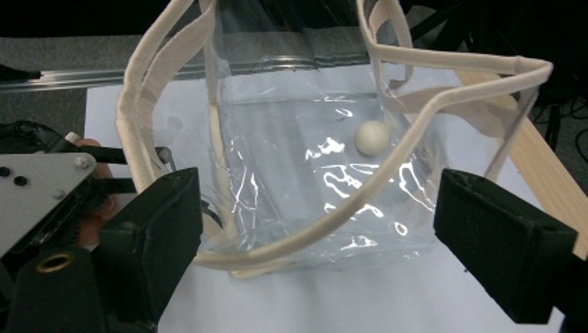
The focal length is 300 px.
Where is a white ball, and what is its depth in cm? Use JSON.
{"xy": [372, 135], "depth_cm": 37.1}
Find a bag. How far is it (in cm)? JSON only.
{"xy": [321, 136], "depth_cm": 36.2}
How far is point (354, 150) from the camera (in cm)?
35.8
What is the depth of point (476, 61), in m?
0.182
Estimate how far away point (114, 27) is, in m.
1.250
